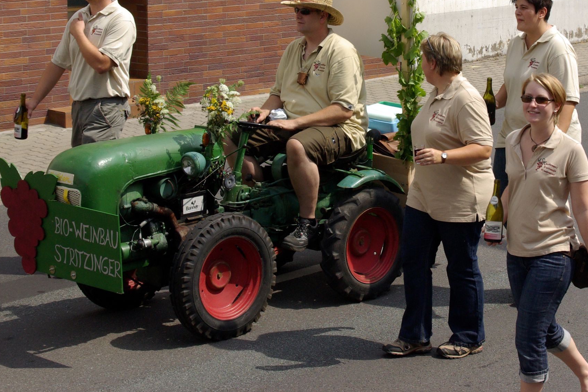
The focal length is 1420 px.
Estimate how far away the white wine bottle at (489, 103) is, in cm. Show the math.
Endpoints: (487, 78), (494, 123)
True size ≈ 26.8 cm
Apparent size = √((494 - 487)² + (123 - 78)²) = 46 px
Depth = focal length · true size / apparent size = 1420 · 26.8 / 46 = 827.3 cm
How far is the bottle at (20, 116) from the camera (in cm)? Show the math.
Endpoints: (21, 93), (21, 139)
True size ≈ 27.0 cm
Apparent size = 139 - 93 = 46 px
Depth = focal length · true size / apparent size = 1420 · 27.0 / 46 = 833.5 cm
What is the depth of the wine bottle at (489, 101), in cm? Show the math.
Endpoints: (487, 78), (494, 123)
True size ≈ 26.5 cm
Apparent size = √((494 - 487)² + (123 - 78)²) = 46 px
Depth = focal length · true size / apparent size = 1420 · 26.5 / 46 = 818.0 cm
